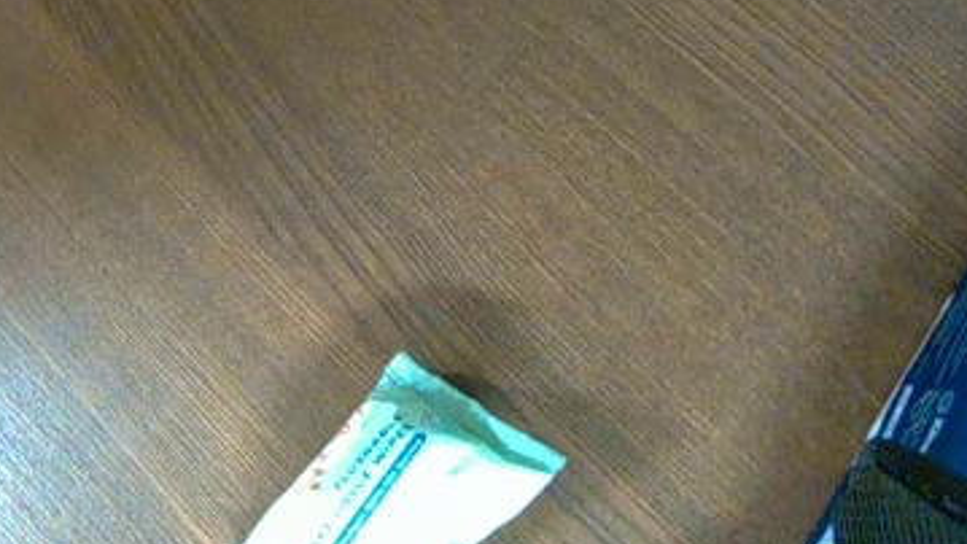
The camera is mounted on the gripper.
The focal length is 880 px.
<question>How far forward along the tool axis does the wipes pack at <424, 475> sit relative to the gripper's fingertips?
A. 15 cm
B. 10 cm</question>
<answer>A. 15 cm</answer>
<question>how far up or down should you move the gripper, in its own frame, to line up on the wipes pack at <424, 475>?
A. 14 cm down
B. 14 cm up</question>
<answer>A. 14 cm down</answer>
